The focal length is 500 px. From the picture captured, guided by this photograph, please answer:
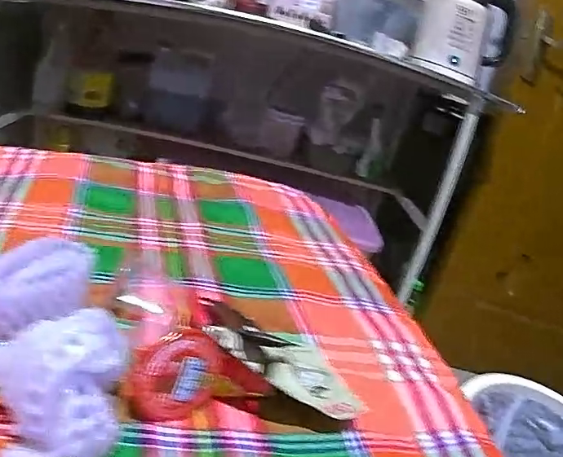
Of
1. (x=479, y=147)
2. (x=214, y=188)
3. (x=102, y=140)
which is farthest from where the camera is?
(x=102, y=140)

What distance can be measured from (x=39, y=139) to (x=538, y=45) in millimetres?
1321

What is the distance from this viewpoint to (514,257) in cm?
125.5

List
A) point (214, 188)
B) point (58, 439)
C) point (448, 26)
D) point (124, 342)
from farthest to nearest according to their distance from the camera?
point (448, 26), point (214, 188), point (124, 342), point (58, 439)

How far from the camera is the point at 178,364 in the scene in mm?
218

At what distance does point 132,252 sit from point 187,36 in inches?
40.17

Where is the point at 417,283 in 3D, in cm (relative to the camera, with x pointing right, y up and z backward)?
(34.4, -12.6, -123.1)

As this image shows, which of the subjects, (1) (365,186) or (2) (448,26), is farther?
(1) (365,186)

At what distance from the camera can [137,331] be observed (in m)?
0.274

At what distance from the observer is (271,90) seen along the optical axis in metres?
1.351

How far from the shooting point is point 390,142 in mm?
1383

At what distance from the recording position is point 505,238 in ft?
4.038

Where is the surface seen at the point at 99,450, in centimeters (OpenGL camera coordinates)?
(-6.5, -7.9, -15.9)

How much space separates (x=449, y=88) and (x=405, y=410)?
866mm

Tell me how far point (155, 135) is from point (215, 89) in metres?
0.203

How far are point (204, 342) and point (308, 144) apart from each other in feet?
3.695

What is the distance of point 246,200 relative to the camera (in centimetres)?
52.3

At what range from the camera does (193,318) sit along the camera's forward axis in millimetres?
307

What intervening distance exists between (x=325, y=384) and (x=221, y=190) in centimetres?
30.1

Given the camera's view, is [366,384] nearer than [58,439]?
No

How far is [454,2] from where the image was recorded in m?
0.910

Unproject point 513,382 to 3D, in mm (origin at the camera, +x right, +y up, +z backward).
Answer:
(245, -141, -460)

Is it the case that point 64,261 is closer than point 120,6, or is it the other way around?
point 64,261
